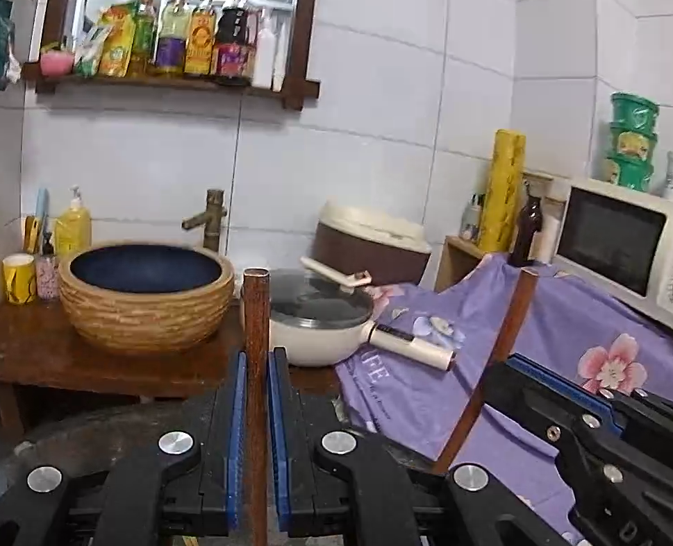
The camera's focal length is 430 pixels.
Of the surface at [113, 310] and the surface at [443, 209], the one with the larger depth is the surface at [443, 209].
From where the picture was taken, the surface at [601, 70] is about 930 mm away.
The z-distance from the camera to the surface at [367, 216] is 1024 mm.
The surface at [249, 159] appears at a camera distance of 1085 mm.
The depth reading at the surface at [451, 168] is 1294 mm.
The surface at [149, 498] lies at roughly 60 mm from the camera.
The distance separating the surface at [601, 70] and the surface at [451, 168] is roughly 584 mm.
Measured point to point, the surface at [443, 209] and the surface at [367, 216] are 415 mm apart.
